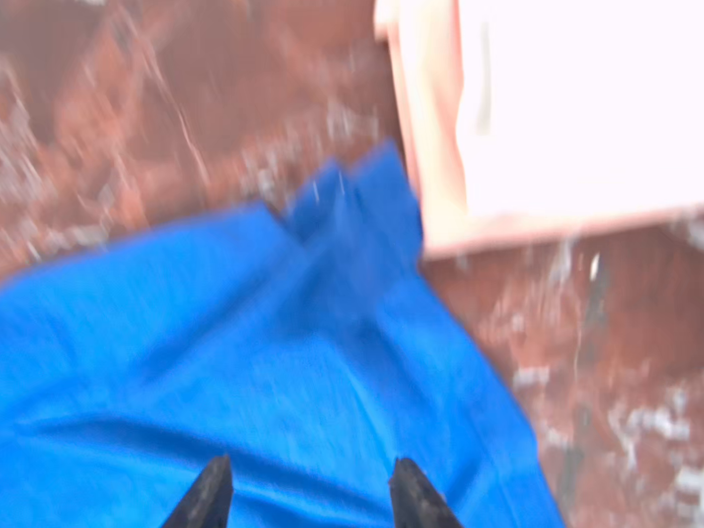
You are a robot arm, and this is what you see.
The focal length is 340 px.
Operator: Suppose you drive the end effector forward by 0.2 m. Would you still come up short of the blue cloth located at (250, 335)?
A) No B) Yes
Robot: A
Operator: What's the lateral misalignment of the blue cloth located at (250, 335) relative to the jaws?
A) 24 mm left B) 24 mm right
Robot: A
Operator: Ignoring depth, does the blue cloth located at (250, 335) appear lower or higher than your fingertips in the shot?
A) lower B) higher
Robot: B
